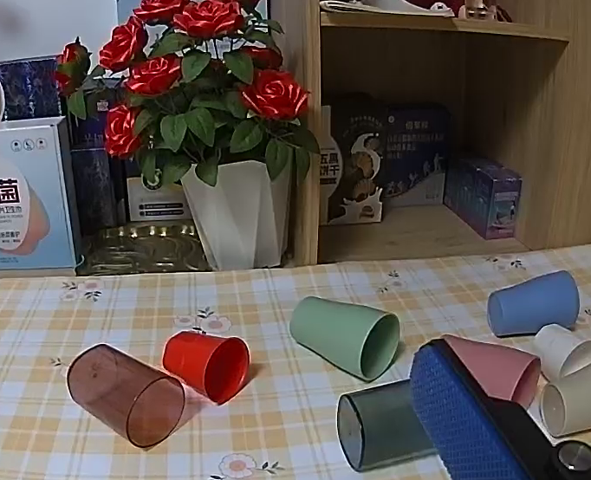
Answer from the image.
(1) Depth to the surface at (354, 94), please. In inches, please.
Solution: about 39.2 in
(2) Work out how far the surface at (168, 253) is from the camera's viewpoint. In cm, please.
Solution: about 87.0 cm
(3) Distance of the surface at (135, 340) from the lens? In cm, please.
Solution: about 59.3 cm
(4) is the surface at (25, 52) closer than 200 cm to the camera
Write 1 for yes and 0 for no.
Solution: 1
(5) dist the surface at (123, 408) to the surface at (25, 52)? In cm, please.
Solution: about 81.7 cm
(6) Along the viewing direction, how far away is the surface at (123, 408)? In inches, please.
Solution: about 16.1 in
